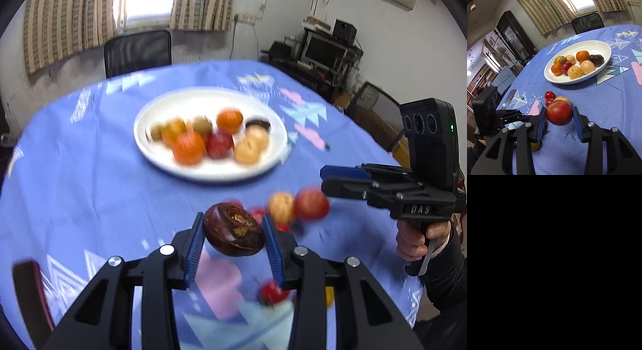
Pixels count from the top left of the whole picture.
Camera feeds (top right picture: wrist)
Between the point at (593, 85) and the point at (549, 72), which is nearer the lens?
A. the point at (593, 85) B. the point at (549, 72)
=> A.
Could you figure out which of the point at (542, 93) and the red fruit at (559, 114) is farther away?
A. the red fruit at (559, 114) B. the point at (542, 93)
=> B.
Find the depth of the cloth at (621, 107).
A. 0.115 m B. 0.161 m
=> A.
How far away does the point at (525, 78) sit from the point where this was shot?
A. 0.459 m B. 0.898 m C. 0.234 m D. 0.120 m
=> A.
